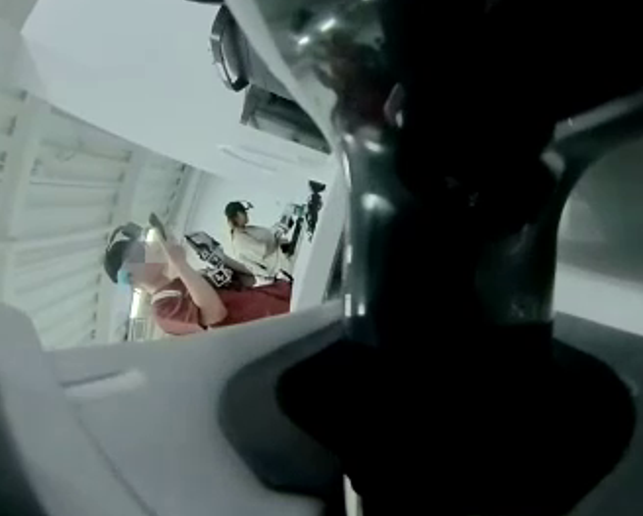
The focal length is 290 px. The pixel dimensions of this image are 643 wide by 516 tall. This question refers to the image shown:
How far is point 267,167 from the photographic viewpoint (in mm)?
1324

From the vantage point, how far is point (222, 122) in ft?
4.220

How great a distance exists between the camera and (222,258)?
1423 millimetres

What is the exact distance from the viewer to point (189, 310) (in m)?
1.213

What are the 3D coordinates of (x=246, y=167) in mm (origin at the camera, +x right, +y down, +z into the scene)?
(-354, -385, 1357)

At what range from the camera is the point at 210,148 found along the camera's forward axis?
4.420 ft

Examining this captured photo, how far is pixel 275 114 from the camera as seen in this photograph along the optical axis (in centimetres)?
141.3

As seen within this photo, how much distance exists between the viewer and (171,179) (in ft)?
13.991

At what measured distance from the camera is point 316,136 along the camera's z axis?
143.3 cm

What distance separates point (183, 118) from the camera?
1.312 m
